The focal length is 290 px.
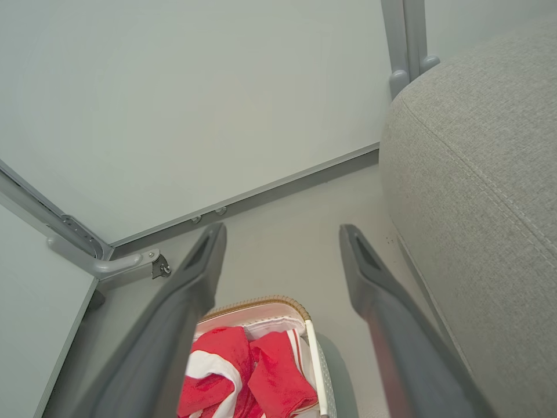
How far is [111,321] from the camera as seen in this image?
778 millimetres

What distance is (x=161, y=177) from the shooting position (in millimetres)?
748

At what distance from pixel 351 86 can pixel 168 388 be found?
2.193ft

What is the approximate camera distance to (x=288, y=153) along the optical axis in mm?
724

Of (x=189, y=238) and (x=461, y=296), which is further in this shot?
(x=189, y=238)

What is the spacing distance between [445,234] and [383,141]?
181 mm

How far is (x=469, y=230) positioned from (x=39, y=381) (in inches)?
32.93

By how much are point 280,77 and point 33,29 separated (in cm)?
47.5

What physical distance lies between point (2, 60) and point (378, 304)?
31.30 inches

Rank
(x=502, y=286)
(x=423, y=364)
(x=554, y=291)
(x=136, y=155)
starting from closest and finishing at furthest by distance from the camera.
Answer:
(x=423, y=364) → (x=554, y=291) → (x=502, y=286) → (x=136, y=155)

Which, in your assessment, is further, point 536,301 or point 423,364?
point 536,301

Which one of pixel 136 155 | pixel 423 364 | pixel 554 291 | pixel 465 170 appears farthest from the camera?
pixel 136 155

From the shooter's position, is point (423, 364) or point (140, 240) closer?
point (423, 364)

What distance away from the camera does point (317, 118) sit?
669 millimetres

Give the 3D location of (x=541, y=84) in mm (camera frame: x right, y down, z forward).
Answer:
(231, -110, 246)

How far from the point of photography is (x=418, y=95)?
1.144 ft

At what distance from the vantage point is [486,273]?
0.224 m

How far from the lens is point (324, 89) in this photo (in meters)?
0.626

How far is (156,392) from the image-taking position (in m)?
0.056

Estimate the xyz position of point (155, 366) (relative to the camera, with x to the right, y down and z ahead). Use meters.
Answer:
(-0.026, 0.034, 0.060)

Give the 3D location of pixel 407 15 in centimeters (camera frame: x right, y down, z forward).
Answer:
(25.0, -37.4, 54.6)

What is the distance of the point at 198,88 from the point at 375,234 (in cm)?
49.5

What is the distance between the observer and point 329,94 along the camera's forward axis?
24.95 inches
